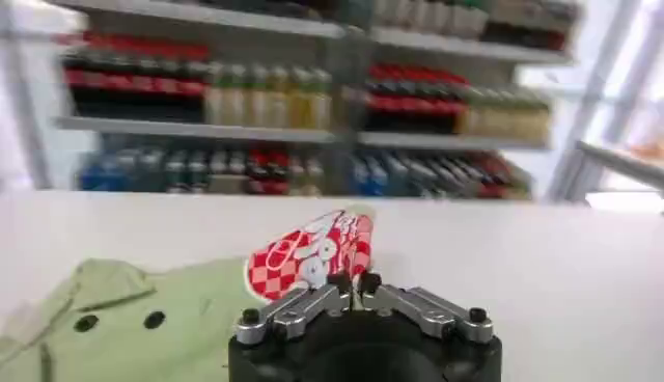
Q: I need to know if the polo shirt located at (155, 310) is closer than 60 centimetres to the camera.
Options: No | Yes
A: Yes
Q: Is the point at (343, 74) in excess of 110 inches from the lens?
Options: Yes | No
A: No
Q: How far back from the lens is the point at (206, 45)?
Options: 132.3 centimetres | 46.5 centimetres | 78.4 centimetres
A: 132.3 centimetres
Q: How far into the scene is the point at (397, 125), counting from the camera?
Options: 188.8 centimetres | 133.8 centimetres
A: 133.8 centimetres
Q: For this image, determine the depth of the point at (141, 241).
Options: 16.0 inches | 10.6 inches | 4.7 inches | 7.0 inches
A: 16.0 inches
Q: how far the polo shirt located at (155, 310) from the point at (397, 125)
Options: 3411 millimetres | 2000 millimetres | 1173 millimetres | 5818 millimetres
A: 1173 millimetres
